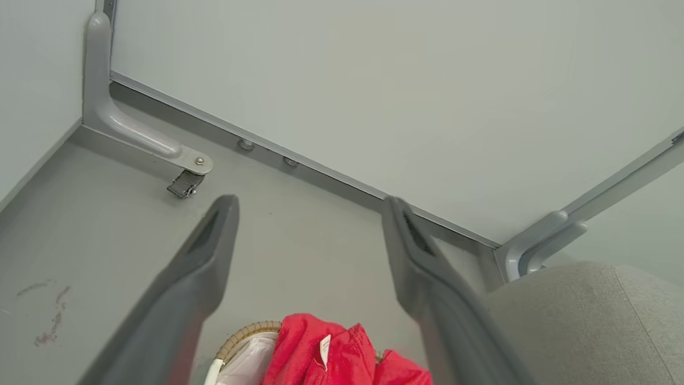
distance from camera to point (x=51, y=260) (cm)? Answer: 44.5 centimetres
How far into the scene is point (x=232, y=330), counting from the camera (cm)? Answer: 52.7 centimetres
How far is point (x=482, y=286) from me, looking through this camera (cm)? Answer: 91.6 centimetres
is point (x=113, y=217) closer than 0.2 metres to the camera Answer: nope
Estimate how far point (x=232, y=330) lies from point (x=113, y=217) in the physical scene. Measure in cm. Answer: 25.6 centimetres
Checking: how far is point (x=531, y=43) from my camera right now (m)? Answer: 0.569 metres
